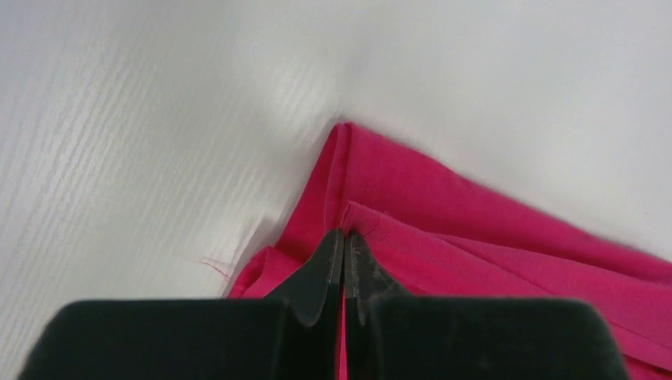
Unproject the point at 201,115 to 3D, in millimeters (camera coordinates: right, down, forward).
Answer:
(-64, -35, 186)

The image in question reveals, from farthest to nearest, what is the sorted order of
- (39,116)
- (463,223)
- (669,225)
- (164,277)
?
(669,225), (463,223), (164,277), (39,116)

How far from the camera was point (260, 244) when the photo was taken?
0.695 ft

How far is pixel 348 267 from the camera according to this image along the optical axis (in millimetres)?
104

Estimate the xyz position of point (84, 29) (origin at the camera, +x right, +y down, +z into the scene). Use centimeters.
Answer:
(-10.6, -6.8, 16.6)

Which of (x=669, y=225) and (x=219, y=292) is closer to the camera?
(x=219, y=292)

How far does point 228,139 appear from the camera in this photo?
0.631ft

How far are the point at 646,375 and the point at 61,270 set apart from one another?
440mm

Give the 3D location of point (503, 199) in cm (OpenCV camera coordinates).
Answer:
(10.6, 0.6, 24.0)

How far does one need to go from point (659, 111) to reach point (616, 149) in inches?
1.60

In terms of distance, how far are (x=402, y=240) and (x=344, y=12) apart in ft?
0.413

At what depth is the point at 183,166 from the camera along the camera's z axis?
191 millimetres

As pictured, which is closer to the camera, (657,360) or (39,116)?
(39,116)

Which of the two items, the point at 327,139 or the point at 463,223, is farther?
the point at 463,223

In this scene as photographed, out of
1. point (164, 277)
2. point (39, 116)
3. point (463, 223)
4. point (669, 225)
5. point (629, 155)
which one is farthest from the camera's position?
point (669, 225)

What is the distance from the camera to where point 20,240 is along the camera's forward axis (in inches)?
7.18

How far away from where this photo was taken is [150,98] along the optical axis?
0.179 meters

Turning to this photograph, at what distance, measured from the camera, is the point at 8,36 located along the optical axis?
160 mm

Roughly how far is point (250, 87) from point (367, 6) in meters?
0.070

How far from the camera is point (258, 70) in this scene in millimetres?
187

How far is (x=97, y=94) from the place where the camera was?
6.83 inches

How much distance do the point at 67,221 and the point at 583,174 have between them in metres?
0.304

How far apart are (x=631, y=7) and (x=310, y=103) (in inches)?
8.16
